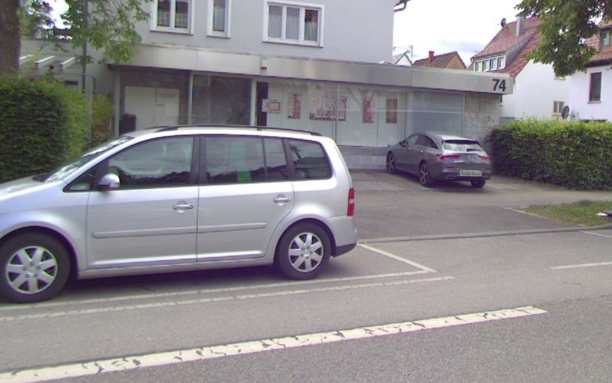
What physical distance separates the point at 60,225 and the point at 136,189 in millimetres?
727

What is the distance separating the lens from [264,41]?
2178 cm

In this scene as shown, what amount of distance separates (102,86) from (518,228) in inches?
580

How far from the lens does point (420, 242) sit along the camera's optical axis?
370 inches

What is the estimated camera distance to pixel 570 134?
17725mm

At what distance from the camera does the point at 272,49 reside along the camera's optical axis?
2185 cm

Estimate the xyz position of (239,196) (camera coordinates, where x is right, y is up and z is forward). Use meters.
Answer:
(-0.67, -0.04, 6.58)

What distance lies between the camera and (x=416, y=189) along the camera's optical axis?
16.0 m

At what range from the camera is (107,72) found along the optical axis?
20556 mm

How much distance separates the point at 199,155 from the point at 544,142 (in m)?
15.0

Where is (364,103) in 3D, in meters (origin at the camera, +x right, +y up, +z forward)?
(2.02, 2.89, 21.11)

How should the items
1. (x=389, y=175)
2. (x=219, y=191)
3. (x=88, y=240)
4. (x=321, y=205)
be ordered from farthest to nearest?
(x=389, y=175) > (x=321, y=205) > (x=219, y=191) > (x=88, y=240)

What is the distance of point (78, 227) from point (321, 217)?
2.46 metres

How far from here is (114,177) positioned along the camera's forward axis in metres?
6.43

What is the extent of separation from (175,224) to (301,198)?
54.8 inches

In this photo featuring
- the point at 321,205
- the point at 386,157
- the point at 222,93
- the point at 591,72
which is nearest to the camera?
the point at 321,205

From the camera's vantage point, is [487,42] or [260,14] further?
[487,42]

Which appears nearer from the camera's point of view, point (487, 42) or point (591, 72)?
point (591, 72)

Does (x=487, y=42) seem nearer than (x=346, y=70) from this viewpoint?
No

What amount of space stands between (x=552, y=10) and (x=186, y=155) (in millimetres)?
10479

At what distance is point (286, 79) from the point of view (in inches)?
800

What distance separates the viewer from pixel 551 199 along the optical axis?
14.5 metres

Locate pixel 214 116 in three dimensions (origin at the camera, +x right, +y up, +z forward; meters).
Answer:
(-3.09, 2.49, 21.52)
